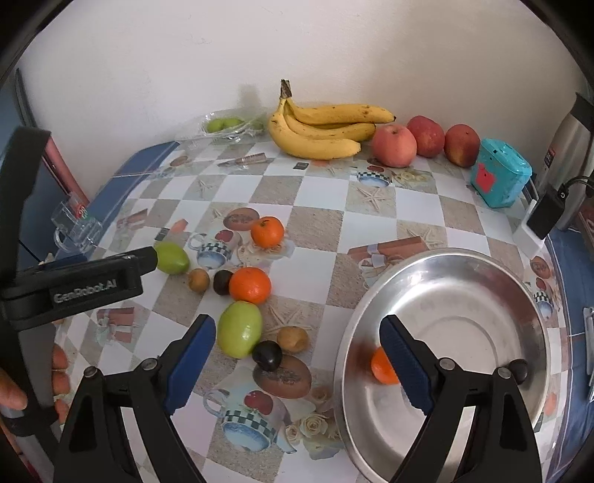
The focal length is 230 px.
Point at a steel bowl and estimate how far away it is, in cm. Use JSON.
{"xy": [459, 301], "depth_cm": 18.7}
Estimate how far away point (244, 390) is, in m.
0.17
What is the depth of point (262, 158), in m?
0.38
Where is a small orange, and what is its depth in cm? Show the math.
Position in the image: (250, 285)
Edge pixels: (229, 280), (271, 288)
Size in pixels = sqrt((271 - 229)^2 + (288 - 280)^2) = 43 px
Actual size: about 4.0 cm
Distance = focal length * actual size / size in pixels = 230 * 4.0 / 43 = 21.4 cm
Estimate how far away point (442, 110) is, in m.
0.31
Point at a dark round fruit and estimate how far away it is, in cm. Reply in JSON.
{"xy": [267, 353], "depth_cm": 17.4}
